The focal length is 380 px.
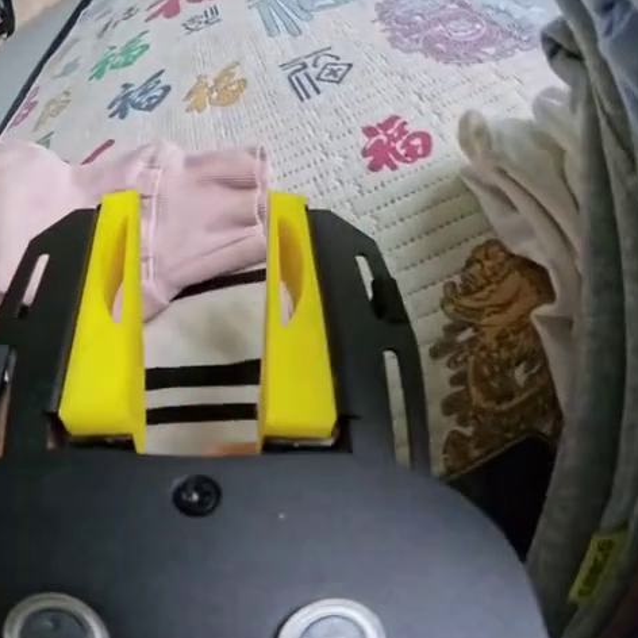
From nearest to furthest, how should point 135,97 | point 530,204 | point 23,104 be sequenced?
point 530,204 < point 135,97 < point 23,104

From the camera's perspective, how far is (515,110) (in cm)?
23.2

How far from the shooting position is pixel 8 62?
601 mm

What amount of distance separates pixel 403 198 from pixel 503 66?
15.4cm

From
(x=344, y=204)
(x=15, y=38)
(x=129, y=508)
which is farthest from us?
(x=15, y=38)

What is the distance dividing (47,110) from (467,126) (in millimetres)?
566

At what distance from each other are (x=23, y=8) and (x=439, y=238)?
1692mm

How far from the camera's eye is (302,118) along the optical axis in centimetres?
27.2

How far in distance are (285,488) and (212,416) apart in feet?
0.493

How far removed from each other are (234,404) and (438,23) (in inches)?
14.14

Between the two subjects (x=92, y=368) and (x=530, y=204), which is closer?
(x=92, y=368)

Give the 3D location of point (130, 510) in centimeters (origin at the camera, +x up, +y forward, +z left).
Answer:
(-2.9, 4.8, 2.4)

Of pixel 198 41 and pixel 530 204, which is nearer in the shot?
pixel 530 204

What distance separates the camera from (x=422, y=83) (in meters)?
0.258

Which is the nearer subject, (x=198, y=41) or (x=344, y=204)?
(x=344, y=204)

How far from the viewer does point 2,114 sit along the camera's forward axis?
437 millimetres

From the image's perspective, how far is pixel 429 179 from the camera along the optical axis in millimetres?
229

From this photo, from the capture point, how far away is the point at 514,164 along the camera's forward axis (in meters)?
0.173

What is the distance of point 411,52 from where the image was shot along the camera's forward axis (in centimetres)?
27.5

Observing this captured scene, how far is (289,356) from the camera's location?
0.077m

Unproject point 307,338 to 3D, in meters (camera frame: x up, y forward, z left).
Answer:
(-0.004, 0.080, 0.002)

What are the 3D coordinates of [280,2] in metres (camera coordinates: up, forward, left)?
(0.385, 0.361, 0.024)

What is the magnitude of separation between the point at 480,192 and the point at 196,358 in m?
0.187
